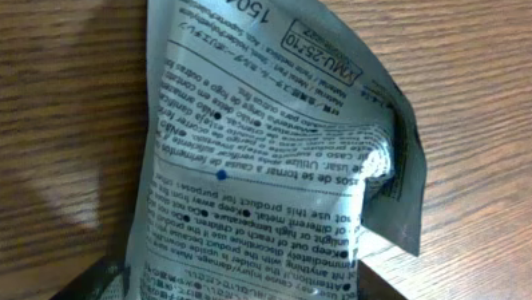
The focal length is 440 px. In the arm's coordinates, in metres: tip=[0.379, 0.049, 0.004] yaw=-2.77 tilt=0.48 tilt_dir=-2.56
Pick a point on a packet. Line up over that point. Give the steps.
Packet: pixel (282, 164)
Spot straight below the gripper: (226, 279)
Gap right in the image ≈ 0.004 m
Gap up in the image ≈ 0.032 m
Image right, in the arm's axes = (cos(yaw), sin(yaw)) = (cos(-2.77), sin(-2.77)) = (-0.932, -0.363)
Image up, in the arm's axes = (-sin(yaw), cos(yaw)) = (0.363, -0.932)
Move = gap right · image right + gap up · image up = 0.004 · (-0.932, -0.363) + 0.032 · (0.363, -0.932) = (0.008, -0.031) m
Goal = tip + move = (0.379, 0.049) + (0.008, -0.031) = (0.387, 0.018) m
Distance to move = √(0.008² + (-0.031)²) = 0.032 m
Lined up already (within 0.02 m)? 0.032 ≥ 0.02, so no
